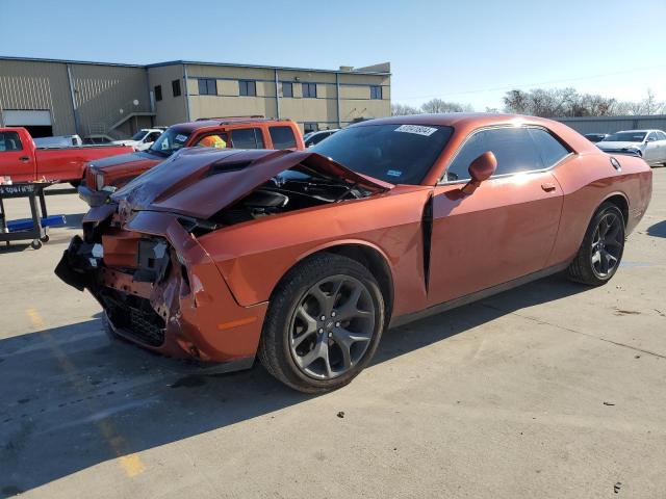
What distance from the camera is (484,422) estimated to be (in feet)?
9.39

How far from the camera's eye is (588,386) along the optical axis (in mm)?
3234

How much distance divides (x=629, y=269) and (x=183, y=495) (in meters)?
5.30

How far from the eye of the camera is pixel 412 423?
9.39 feet

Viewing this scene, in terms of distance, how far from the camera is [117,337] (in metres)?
3.36

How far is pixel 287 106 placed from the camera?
151 feet

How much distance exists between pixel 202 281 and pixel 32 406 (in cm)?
142

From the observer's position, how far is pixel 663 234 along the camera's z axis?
769 centimetres

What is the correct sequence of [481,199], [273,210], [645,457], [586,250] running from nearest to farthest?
1. [645,457]
2. [273,210]
3. [481,199]
4. [586,250]

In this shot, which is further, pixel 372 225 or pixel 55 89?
pixel 55 89

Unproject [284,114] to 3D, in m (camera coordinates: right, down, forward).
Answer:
(-4.12, -11.48, 45.47)

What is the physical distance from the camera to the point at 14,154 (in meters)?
13.4

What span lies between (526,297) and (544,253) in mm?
717

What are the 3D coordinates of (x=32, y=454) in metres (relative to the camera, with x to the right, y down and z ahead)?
(-1.49, 1.02, 2.64)

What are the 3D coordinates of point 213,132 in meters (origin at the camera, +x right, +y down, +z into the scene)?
(-2.04, -2.00, 9.12)

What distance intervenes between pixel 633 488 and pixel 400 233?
5.74 ft

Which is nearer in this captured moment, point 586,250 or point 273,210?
point 273,210

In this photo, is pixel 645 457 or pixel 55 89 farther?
pixel 55 89

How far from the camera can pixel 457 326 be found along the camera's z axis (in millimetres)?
4203

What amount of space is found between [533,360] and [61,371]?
3.16 m

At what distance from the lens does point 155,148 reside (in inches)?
377

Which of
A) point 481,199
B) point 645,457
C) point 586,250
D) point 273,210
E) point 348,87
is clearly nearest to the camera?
point 645,457

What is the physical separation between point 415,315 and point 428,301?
0.12m
